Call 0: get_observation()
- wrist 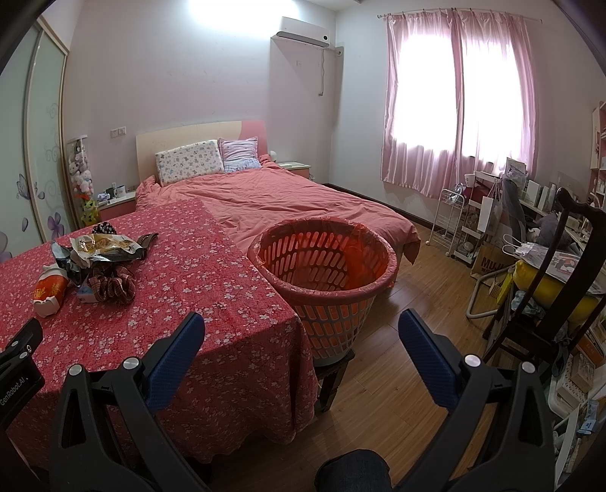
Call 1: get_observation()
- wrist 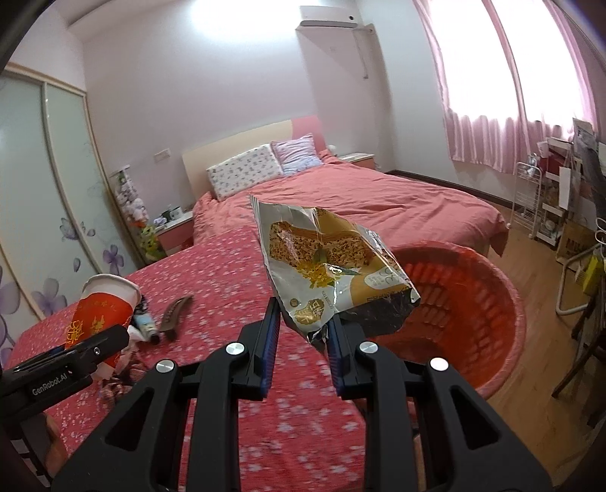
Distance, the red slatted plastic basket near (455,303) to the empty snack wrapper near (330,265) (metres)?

0.32 m

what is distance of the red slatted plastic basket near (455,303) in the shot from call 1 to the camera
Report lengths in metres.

0.32 m

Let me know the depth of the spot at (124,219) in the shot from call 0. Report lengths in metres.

0.51 m

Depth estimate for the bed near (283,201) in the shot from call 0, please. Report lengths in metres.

1.41 m

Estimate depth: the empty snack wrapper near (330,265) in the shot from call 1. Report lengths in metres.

0.11 m

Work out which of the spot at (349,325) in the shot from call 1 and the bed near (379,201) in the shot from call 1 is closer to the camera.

the spot at (349,325) in the shot from call 1

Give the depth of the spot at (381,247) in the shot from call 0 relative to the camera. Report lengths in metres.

0.44 m

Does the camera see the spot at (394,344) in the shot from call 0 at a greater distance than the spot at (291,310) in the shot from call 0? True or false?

true

